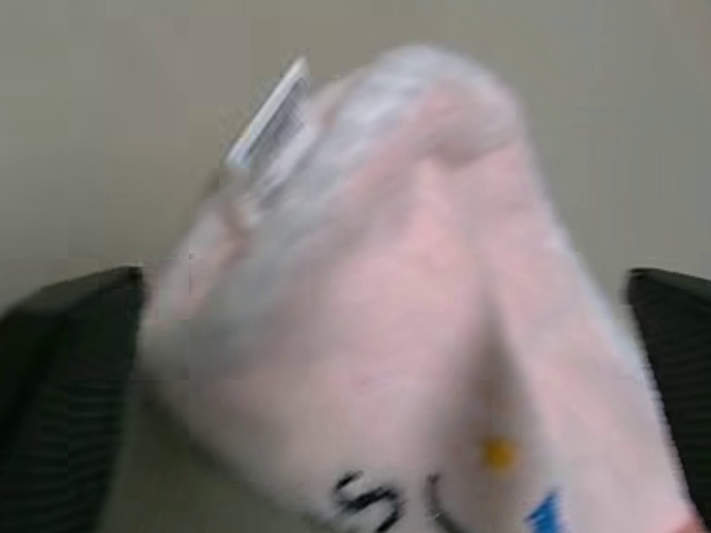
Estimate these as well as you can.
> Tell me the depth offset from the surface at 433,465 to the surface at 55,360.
-1.9 inches.
